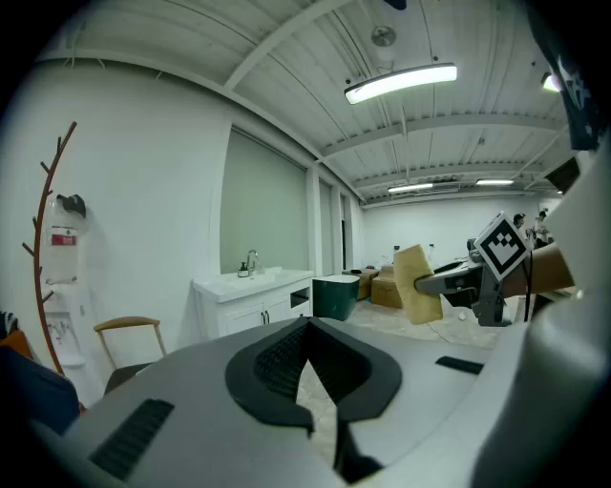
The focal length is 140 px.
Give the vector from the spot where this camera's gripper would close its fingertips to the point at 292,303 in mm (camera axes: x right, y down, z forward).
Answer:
(-143, 558, 1333)

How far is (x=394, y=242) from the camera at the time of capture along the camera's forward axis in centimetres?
458.9

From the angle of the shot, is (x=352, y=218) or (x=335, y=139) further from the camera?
(x=352, y=218)

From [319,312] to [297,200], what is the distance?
1.836 m

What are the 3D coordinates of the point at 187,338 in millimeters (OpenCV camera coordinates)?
(-977, 778, 866)

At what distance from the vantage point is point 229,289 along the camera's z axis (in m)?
0.834

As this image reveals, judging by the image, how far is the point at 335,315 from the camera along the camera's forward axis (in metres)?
1.846

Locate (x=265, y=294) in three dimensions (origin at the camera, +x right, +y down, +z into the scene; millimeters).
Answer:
(-295, 371, 1020)

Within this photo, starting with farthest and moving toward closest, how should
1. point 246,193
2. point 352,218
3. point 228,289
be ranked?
1. point 352,218
2. point 246,193
3. point 228,289

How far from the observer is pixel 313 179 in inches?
104.66

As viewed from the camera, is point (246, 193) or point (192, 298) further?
point (246, 193)

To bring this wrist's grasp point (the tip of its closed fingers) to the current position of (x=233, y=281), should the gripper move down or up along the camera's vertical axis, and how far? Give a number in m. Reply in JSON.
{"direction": "down", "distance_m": 0.236}

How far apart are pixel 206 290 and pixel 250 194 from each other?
1.297 m

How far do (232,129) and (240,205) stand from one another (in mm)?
1080

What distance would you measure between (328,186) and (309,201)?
128.6 centimetres

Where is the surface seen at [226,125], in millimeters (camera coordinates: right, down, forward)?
(-893, -1370, 1228)

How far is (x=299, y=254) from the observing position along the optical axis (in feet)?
7.799

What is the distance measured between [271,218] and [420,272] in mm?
1906

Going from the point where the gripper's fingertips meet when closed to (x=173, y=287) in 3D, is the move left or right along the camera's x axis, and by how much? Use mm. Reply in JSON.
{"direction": "left", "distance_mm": 1032}

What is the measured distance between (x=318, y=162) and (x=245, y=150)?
1562mm

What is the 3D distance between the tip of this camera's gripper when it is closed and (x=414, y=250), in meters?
0.225

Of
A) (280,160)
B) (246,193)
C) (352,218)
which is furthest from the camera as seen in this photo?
(352,218)

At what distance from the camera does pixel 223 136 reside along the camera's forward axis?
1217 millimetres

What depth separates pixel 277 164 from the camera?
2105mm

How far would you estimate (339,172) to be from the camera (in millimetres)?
3170

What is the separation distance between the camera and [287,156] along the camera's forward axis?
230.2cm

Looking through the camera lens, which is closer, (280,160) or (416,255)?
(416,255)
